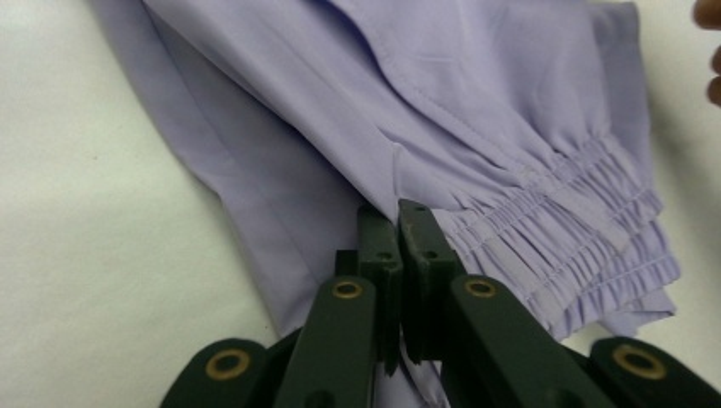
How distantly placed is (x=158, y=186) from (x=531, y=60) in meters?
0.140

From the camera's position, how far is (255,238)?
8.9 cm

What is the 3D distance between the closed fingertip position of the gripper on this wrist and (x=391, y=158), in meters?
0.023

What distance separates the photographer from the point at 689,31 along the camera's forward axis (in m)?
0.302

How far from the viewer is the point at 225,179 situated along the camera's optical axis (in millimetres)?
90

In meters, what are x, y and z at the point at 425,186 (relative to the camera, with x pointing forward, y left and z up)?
(0.104, -0.018, 0.005)

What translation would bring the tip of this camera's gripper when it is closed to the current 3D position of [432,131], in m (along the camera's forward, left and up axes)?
(0.007, -0.014, 0.031)

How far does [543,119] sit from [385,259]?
0.312ft

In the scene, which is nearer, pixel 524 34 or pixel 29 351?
pixel 29 351

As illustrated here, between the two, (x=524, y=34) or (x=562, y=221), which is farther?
(x=524, y=34)

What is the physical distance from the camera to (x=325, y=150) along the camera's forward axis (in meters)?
0.092

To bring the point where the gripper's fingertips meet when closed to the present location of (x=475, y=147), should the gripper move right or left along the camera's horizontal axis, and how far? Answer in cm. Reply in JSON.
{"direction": "right", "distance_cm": 2.8}

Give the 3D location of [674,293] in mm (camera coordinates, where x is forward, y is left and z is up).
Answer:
(193, -166, -47)

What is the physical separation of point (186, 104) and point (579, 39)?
0.152m

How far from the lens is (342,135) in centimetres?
9.5

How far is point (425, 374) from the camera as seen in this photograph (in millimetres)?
87

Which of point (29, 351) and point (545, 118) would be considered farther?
point (545, 118)

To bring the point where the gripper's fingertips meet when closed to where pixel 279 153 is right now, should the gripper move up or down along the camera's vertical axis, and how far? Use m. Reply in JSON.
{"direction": "up", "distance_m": 0.020}

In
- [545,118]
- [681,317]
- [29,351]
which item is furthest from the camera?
[681,317]

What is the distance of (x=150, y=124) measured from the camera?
99 millimetres

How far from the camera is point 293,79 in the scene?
0.092m

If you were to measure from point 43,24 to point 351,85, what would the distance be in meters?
0.085

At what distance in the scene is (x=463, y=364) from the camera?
0.064 meters

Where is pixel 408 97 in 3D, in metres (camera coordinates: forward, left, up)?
(0.119, -0.016, 0.034)

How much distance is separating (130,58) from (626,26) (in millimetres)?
210

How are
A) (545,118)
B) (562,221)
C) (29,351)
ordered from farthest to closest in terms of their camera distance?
(545,118)
(562,221)
(29,351)

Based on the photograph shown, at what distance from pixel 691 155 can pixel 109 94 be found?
325 mm
